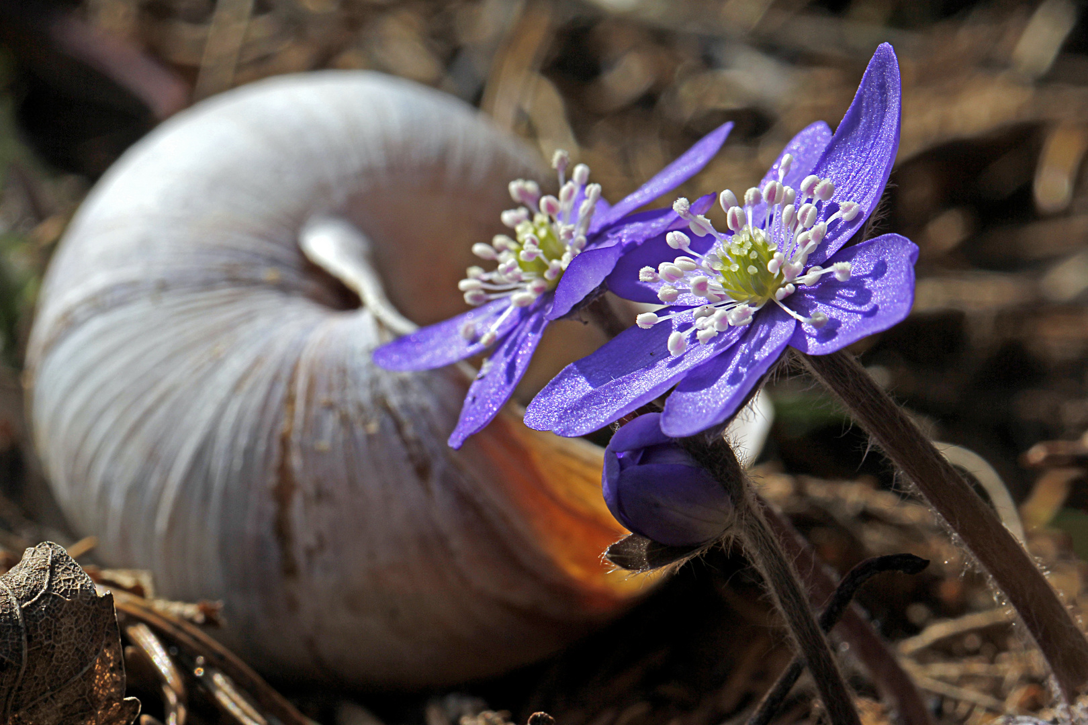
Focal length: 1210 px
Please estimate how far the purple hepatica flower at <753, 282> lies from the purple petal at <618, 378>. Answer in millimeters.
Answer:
8 mm
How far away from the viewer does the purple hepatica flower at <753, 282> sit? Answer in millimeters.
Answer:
61 mm
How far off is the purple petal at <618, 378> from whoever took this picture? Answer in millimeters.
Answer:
60 mm
